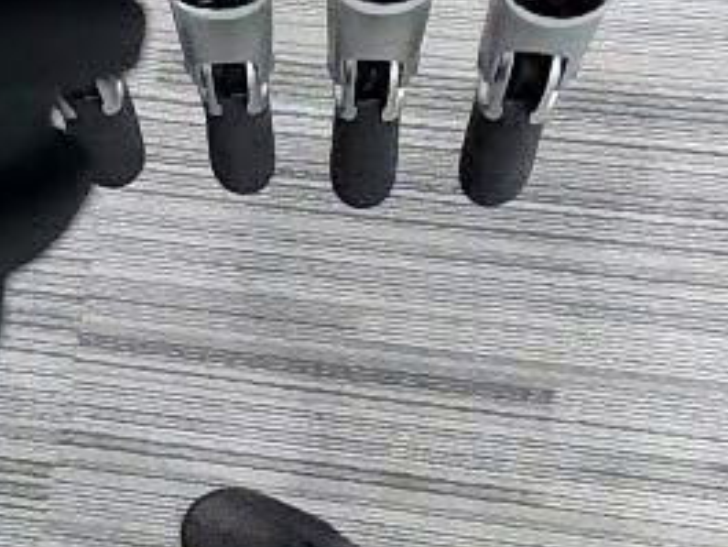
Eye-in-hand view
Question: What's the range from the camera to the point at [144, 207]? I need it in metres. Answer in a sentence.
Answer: Looking through the camera, the point at [144, 207] is about 0.627 m away.

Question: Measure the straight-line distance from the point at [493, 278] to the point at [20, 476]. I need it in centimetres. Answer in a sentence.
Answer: A straight line from the point at [493, 278] to the point at [20, 476] would be 35.8 cm long.

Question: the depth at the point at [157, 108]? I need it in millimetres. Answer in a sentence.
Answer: The distance between the lens and the point at [157, 108] is 647 mm.

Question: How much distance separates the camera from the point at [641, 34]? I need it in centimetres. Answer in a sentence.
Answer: In this image, the depth of the point at [641, 34] is roughly 66.8 cm.

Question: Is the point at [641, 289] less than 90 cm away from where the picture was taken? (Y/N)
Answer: Y

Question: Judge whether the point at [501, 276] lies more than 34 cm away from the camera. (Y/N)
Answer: Y

